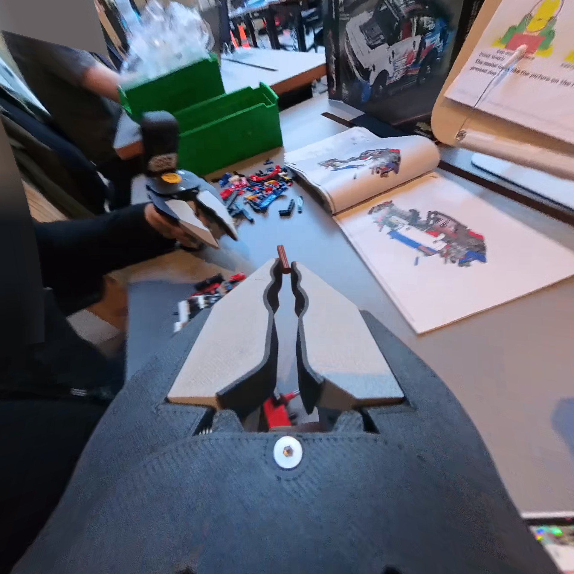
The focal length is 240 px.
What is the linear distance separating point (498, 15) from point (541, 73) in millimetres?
98

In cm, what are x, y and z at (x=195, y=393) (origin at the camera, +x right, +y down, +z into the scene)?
(-2.5, 2.9, 6.5)

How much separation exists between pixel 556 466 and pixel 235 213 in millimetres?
497

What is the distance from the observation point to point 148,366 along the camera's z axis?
0.072 metres

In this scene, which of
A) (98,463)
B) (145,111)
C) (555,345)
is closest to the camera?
(98,463)

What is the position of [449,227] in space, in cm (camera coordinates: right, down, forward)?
(22.3, -8.1, 33.0)

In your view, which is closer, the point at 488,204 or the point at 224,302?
the point at 224,302

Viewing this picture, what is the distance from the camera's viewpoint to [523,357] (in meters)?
0.222

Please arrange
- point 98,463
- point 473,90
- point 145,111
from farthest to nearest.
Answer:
point 145,111 > point 473,90 > point 98,463

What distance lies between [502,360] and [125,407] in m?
0.294

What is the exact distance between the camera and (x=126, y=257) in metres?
0.431

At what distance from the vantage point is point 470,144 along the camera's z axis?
32.2 cm

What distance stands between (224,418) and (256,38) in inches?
244.23

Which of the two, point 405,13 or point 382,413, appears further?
point 405,13

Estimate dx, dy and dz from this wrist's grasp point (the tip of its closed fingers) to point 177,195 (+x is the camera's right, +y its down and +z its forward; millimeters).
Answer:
(-162, -122, 203)

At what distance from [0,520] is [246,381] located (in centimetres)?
35.9

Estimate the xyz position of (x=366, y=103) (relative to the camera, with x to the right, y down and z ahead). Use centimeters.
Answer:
(20.0, -46.3, 60.8)

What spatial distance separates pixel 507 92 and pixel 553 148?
0.298ft

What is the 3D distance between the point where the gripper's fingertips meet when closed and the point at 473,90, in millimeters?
389

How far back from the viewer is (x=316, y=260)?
1.173 feet

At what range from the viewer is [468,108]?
0.332 m

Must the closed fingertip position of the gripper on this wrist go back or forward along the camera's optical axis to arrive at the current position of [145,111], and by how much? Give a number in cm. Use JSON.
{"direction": "forward", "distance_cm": 52.1}

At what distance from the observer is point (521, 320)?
9.48 inches

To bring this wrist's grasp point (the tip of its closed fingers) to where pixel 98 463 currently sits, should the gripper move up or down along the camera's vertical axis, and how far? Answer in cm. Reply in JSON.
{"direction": "down", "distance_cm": 5.2}

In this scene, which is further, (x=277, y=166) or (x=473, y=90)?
(x=277, y=166)

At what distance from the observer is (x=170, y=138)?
325mm

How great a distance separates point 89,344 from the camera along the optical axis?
39.3 cm
